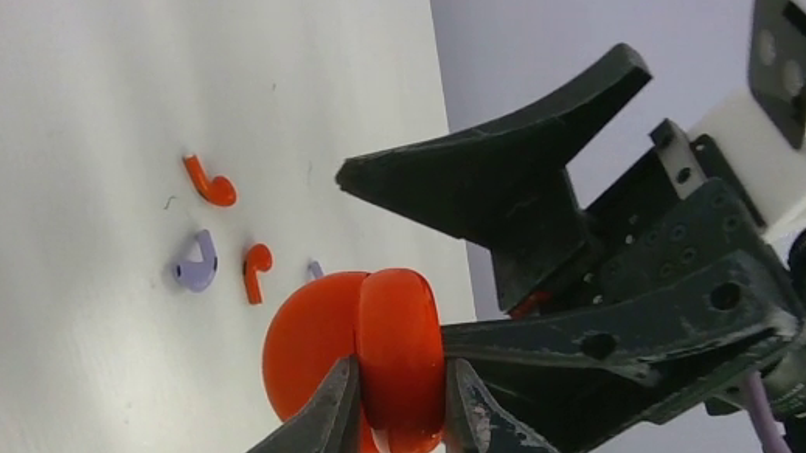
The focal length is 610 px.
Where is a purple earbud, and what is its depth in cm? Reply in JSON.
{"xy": [194, 275], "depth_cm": 27.0}
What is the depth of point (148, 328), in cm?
25.3
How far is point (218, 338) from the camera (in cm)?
29.4
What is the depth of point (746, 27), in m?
0.657
